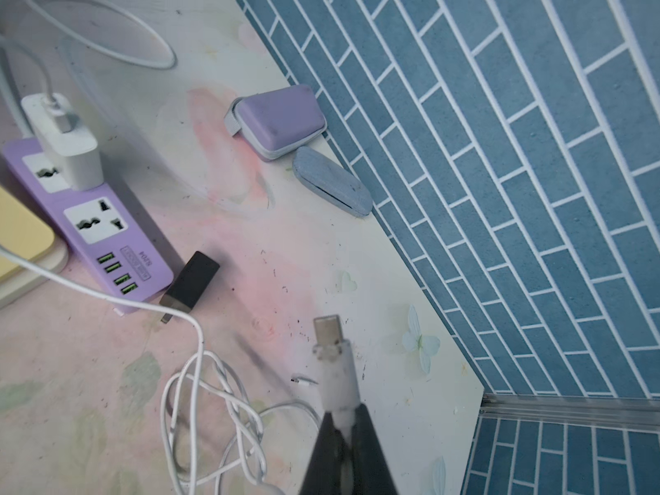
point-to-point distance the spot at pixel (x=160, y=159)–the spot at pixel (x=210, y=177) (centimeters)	6
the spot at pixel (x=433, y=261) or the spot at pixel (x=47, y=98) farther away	spot at pixel (x=433, y=261)
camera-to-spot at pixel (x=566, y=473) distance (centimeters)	44
